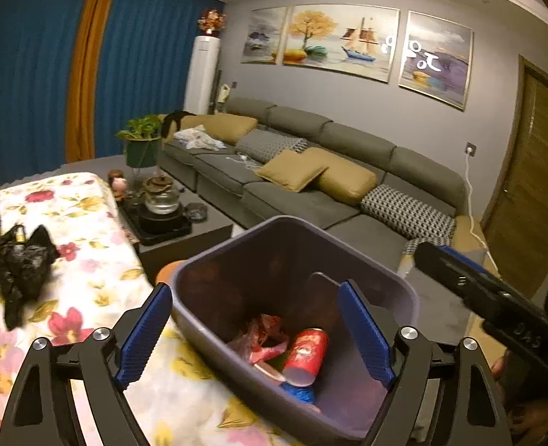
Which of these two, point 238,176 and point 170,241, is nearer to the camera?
point 170,241

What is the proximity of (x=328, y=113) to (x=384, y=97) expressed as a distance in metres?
0.585

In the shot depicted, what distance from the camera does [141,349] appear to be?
7.1 centimetres

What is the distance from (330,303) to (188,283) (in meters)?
0.227

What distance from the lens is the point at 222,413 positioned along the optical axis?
0.475ft

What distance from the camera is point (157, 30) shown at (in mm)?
2041

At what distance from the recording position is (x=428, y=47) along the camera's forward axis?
4.210ft

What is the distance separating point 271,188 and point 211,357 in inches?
57.43

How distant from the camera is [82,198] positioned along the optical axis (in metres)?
0.360

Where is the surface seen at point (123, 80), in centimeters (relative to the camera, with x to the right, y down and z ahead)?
(-176.2, -171.6, 209.7)

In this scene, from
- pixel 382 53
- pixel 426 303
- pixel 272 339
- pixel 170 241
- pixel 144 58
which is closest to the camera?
pixel 272 339

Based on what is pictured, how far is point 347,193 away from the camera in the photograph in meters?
1.601

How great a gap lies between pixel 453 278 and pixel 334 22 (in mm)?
2602

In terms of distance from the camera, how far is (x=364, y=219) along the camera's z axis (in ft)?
4.881

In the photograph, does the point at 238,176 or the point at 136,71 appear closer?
the point at 238,176

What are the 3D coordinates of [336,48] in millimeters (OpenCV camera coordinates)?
(630, -1647, 1810)

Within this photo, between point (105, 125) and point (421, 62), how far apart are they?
3.357m

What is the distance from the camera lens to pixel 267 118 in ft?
7.601

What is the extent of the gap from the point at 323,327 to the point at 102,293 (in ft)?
1.065

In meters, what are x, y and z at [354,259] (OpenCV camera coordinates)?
(0.111, 0.050, 0.321)

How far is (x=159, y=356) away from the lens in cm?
17.4

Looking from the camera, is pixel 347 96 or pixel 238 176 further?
pixel 347 96

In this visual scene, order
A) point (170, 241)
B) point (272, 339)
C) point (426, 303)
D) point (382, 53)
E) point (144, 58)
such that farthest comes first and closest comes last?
point (144, 58) → point (382, 53) → point (170, 241) → point (426, 303) → point (272, 339)
